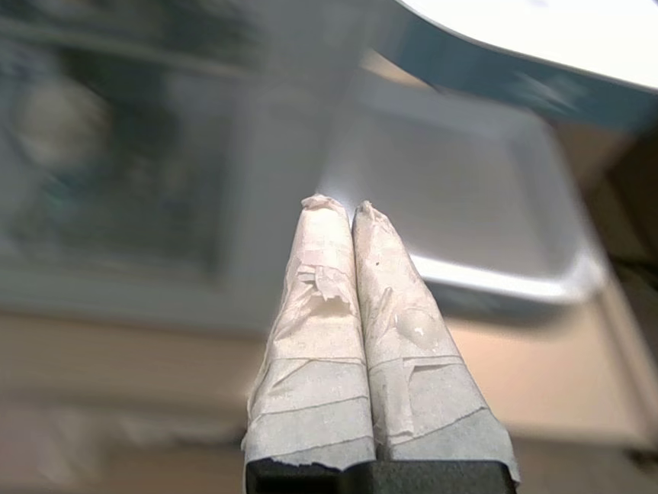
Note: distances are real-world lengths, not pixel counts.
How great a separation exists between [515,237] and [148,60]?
1.776ft

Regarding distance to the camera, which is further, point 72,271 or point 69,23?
point 72,271

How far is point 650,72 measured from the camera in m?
0.493

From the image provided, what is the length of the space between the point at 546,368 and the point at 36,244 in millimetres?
523

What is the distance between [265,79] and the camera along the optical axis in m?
0.280

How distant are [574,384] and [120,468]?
2.362 ft

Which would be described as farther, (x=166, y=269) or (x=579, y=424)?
(x=579, y=424)

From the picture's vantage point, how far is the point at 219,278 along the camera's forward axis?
1.374 ft

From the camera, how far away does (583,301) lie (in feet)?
2.077

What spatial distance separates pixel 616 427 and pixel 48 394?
0.568 meters

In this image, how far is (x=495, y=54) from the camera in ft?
1.475

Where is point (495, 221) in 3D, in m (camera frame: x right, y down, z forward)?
(0.225, -0.034, 0.685)

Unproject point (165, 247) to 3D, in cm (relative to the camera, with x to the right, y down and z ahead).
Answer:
(-13.1, 0.0, 38.7)

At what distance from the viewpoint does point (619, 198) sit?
2342mm

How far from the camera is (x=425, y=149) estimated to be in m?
0.744

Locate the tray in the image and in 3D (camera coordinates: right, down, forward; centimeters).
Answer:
[465,184], at (19.4, -9.0, 71.8)

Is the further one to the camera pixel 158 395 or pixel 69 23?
pixel 158 395

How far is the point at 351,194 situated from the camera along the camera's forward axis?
0.641 m
